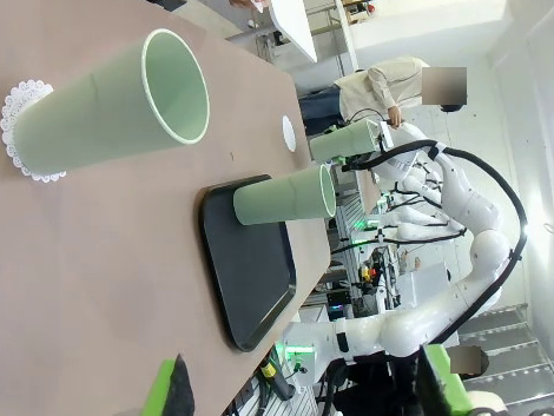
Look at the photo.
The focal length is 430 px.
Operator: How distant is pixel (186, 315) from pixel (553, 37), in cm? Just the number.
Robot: 378.5
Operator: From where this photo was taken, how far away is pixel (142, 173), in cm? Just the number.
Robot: 49.8
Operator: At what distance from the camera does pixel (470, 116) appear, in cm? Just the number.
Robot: 478.6
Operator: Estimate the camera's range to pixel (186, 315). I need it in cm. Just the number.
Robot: 53.3
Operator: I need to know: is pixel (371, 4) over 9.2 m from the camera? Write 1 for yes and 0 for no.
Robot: 0
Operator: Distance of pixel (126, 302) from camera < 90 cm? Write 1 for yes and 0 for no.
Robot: 1
